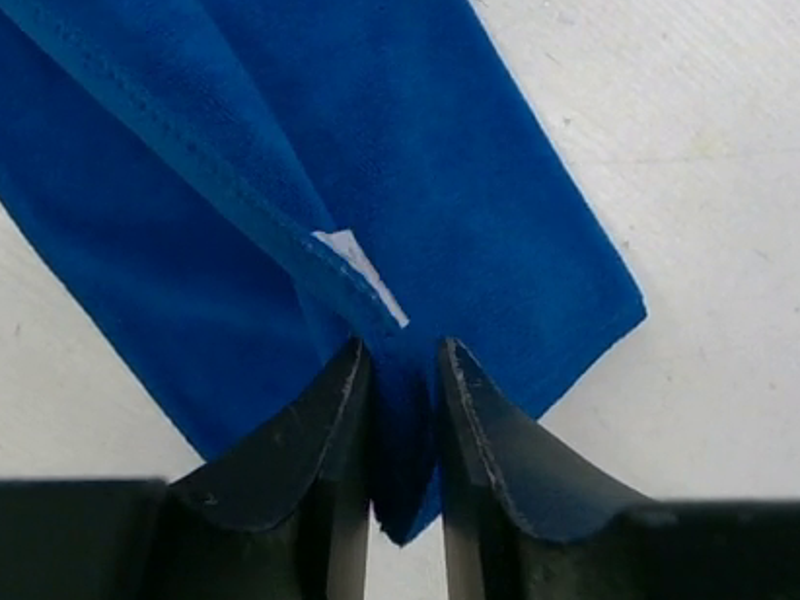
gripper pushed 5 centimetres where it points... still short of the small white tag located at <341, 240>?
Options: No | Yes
Yes
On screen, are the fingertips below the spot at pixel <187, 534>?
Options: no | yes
no
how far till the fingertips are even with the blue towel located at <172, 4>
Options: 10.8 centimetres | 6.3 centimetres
10.8 centimetres
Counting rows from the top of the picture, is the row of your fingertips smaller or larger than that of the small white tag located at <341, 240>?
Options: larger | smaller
larger
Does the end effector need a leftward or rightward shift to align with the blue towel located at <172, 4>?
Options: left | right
left
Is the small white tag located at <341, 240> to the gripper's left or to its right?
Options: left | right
left
